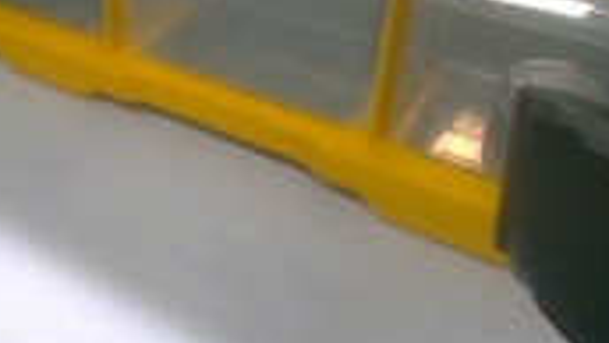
<question>camera to the spot at pixel (600, 47) distance pls
I need it in cm. Round it.</question>
<answer>24</answer>
<question>depth check: the spot at pixel (454, 37) vs the spot at pixel (30, 68), which is farther</question>
<answer>spot at pixel (30, 68)</answer>
<question>Which would the camera see as farther away: the spot at pixel (178, 51) or the spot at pixel (557, 281)?</question>
<answer>spot at pixel (178, 51)</answer>
<question>How far is the spot at pixel (394, 221) from where the picture was taken in cm? Round it.</question>
<answer>30</answer>
